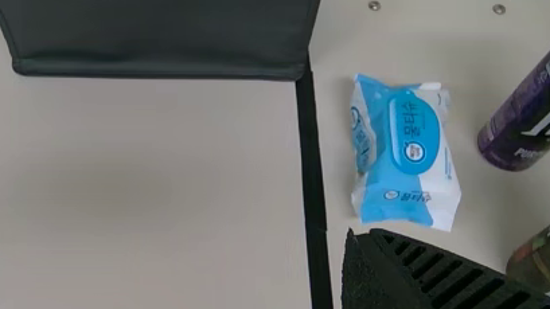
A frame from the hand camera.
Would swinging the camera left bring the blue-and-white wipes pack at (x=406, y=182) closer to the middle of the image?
No.
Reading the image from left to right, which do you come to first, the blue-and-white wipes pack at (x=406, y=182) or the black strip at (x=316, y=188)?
The black strip.
